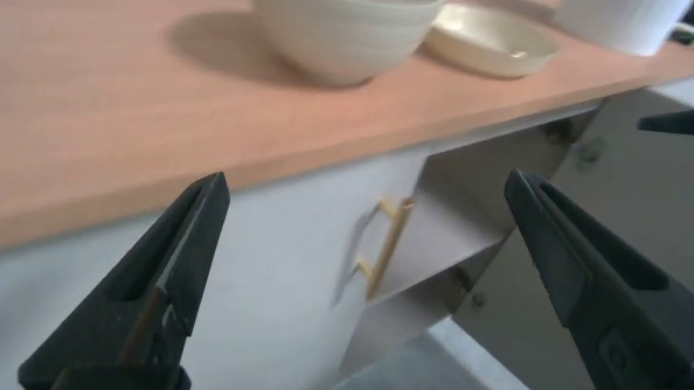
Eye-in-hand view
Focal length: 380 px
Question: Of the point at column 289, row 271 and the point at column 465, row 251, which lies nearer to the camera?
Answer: the point at column 289, row 271

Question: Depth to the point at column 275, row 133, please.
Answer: ~21.4cm

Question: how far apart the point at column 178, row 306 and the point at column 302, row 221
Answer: ~18.3cm

